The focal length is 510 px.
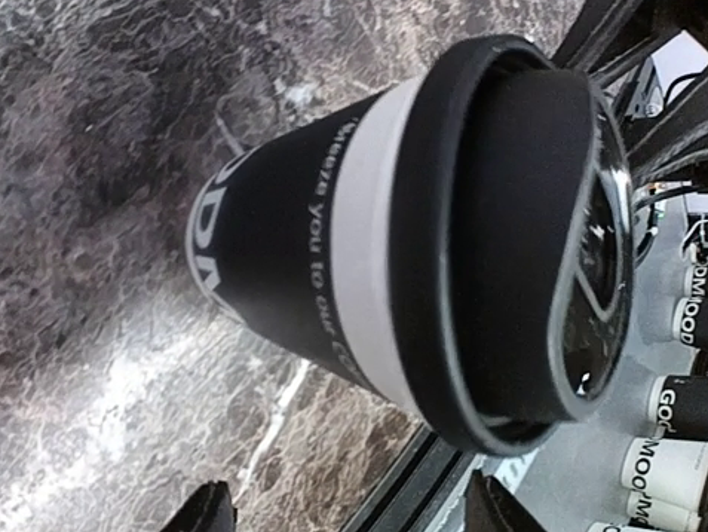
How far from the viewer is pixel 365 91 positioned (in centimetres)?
21.9

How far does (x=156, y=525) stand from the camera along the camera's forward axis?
0.163 m

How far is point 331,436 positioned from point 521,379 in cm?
15.3

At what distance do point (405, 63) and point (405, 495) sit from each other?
0.724 feet

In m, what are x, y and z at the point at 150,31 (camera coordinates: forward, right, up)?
(0.152, -0.070, 0.080)

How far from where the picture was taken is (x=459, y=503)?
28.0cm

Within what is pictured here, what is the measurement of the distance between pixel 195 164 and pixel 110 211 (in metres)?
0.035

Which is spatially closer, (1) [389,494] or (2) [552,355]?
(2) [552,355]

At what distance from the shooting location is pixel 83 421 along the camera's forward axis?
14.6 cm

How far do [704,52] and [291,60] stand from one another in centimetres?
57.0

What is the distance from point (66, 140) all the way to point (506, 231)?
134mm

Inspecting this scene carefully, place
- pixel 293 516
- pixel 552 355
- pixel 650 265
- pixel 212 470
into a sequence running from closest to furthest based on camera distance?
pixel 552 355
pixel 212 470
pixel 293 516
pixel 650 265

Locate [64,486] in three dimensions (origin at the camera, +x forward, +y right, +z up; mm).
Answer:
(140, -95, -75)

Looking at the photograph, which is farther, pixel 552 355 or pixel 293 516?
pixel 293 516

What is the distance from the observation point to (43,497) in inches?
5.34

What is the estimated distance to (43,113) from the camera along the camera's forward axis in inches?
5.19

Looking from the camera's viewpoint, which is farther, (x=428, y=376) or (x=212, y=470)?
(x=212, y=470)

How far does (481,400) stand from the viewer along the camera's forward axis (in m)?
0.084

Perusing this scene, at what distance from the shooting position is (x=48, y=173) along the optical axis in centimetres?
13.5

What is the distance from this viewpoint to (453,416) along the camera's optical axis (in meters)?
0.082

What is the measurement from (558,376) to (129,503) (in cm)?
15.2

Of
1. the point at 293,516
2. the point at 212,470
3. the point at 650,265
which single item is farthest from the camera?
the point at 650,265

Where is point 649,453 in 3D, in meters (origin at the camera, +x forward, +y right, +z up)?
(0.486, 0.334, -0.216)
